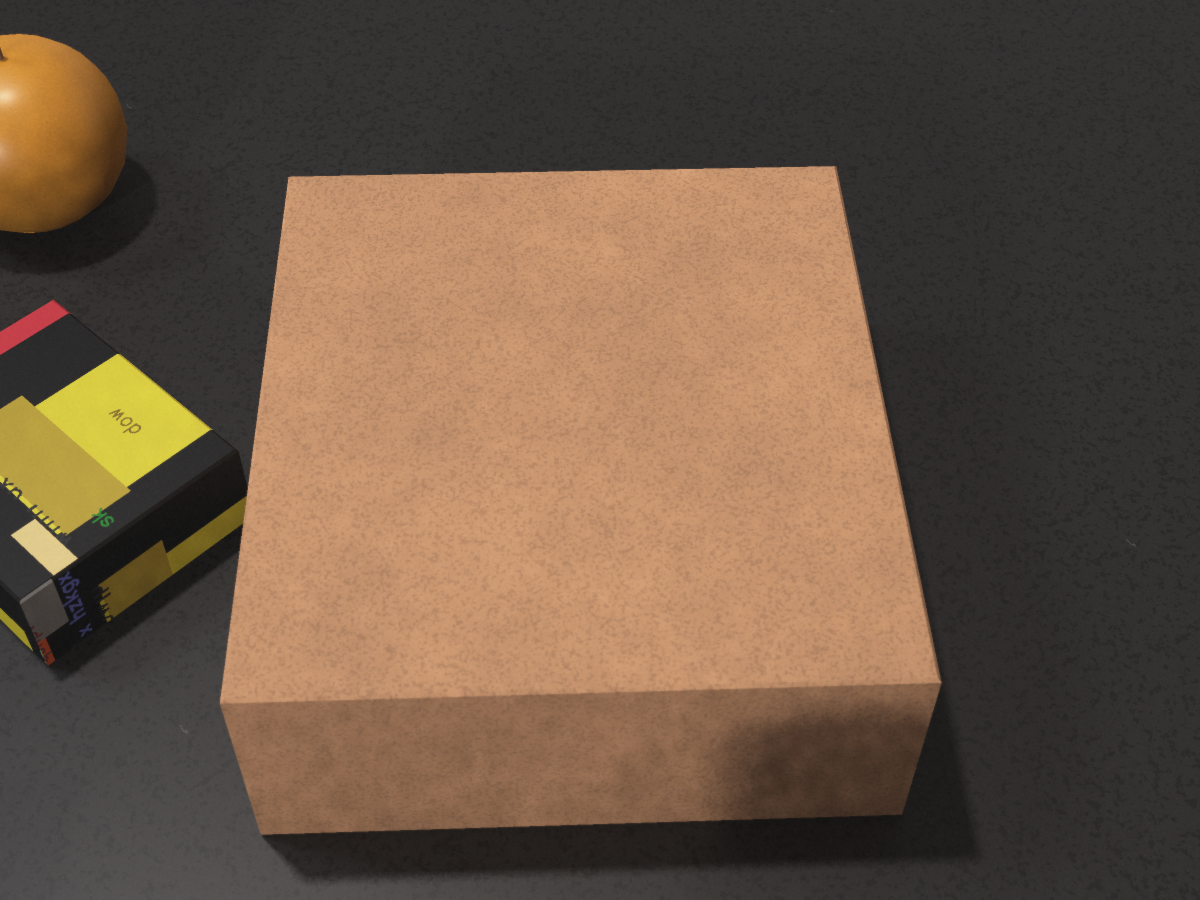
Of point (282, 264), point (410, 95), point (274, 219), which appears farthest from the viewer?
point (410, 95)

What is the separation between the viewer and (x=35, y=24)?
0.608 m

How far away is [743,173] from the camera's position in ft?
1.520

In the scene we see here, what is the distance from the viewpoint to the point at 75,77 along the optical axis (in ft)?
1.654

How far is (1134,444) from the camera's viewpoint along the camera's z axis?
478 millimetres

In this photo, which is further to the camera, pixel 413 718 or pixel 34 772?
pixel 34 772

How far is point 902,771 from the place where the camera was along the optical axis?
1.256ft

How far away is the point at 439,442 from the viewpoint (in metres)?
0.397

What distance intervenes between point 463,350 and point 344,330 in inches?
1.24

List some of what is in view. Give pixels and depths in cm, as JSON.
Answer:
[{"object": "box", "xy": [97, 482], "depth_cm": 42.9}]

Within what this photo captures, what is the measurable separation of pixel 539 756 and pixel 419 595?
4.5 cm

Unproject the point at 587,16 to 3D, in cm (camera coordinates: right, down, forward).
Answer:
(-0.5, -16.1, 61.4)

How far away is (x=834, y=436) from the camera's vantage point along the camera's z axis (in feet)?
1.310

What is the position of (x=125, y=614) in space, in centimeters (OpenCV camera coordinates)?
(-12.5, 4.3, 43.6)

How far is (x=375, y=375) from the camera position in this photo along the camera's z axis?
16.20 inches

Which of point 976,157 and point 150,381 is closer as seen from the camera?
point 150,381

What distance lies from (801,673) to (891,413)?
0.488 ft

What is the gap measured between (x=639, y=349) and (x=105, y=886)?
0.596ft
